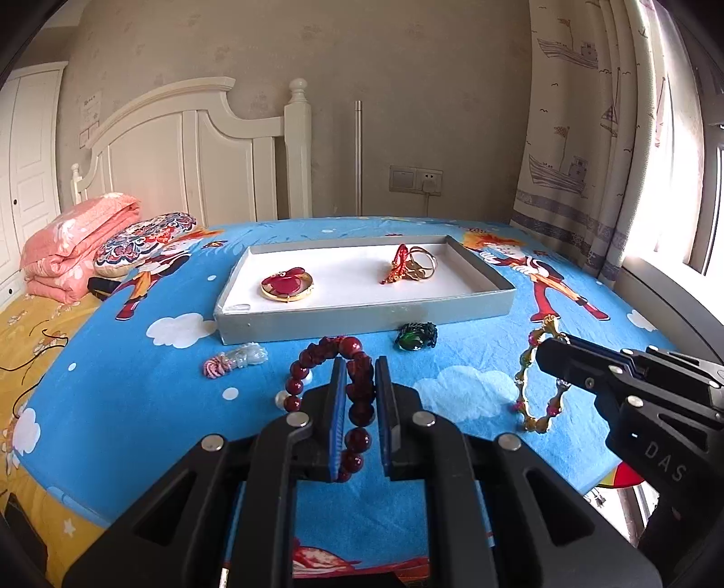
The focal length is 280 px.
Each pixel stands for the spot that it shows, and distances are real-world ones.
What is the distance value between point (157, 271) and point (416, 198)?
0.793m

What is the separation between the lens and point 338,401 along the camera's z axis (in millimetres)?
92

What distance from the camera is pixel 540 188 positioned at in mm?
552

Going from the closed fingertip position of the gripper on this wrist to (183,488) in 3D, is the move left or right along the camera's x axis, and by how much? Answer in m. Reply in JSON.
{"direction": "left", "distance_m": 0.046}

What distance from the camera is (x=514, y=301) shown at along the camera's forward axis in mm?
302

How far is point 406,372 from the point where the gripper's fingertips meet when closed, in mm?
88

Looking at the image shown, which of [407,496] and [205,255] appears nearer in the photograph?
[407,496]

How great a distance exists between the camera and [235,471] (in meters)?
0.063

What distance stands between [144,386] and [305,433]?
7.73 inches

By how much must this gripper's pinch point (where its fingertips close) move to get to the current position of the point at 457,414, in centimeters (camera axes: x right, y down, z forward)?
(6.6, 4.5, 4.1)

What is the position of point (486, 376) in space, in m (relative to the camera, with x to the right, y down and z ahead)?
(0.100, 0.062, 0.201)

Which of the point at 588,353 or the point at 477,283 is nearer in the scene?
the point at 588,353

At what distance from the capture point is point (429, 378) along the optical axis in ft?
0.663

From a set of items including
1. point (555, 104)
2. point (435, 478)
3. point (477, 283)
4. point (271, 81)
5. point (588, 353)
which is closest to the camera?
point (435, 478)

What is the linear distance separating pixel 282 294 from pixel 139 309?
201 mm

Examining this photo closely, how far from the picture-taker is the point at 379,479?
0.435 ft

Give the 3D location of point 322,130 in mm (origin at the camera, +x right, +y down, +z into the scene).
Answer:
(-127, -555, 805)

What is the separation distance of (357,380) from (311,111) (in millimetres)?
934

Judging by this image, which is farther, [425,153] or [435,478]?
[425,153]

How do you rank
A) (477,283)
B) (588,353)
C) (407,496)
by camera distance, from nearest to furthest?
1. (588,353)
2. (407,496)
3. (477,283)

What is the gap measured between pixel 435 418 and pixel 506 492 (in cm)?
3.3

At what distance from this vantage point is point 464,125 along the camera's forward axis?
2.455 feet

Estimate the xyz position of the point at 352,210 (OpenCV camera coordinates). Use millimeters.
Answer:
(-29, -300, 927)

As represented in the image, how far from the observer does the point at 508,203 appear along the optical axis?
0.852 m

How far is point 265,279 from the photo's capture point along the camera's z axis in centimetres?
28.8

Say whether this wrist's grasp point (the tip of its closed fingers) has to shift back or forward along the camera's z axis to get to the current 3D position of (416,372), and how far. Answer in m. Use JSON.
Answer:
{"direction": "forward", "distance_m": 0.078}

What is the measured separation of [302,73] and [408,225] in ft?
2.275
